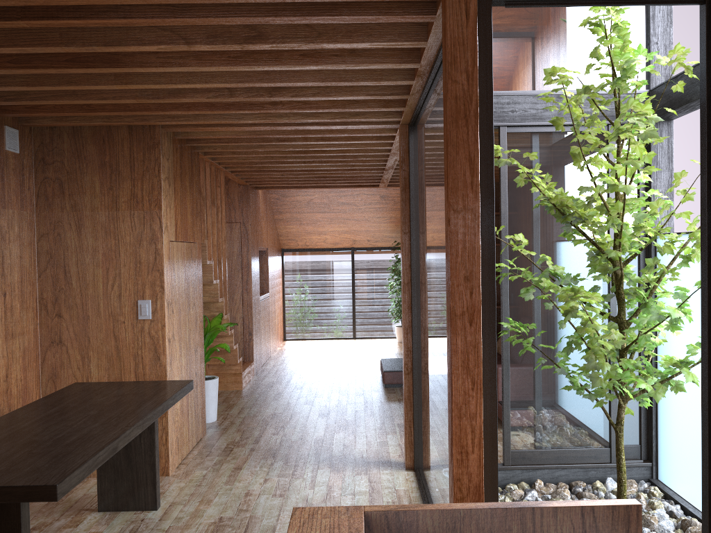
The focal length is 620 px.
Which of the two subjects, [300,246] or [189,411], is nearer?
[189,411]

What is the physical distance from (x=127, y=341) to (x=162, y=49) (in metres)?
2.19

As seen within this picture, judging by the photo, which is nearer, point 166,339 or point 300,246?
point 166,339

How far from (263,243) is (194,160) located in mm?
3543

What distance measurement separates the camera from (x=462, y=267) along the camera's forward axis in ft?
6.53

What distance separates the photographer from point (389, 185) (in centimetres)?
784

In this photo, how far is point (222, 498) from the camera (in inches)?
145

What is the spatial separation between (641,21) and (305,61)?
8.50 ft

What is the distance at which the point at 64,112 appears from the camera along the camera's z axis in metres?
3.56

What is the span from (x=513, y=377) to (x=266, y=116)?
235cm

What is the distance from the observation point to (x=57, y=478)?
2057mm

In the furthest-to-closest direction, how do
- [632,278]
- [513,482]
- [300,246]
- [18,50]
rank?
[300,246] > [513,482] > [632,278] > [18,50]

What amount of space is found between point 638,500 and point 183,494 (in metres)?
2.77

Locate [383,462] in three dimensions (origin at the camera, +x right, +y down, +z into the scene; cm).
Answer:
(12, 133, 426)

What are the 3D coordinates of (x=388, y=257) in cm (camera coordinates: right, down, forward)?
(39, -22, 1044)

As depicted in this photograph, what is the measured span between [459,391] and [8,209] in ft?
10.1

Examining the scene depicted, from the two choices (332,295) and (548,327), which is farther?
(332,295)

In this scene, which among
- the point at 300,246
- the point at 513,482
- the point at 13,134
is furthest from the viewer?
the point at 300,246

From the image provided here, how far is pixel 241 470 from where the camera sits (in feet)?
13.7

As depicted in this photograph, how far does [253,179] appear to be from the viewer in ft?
22.5

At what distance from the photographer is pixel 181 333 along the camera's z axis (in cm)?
440

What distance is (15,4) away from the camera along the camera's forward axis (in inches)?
80.0

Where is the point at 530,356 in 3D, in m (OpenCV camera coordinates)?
(1.11, 0.58, 4.13)
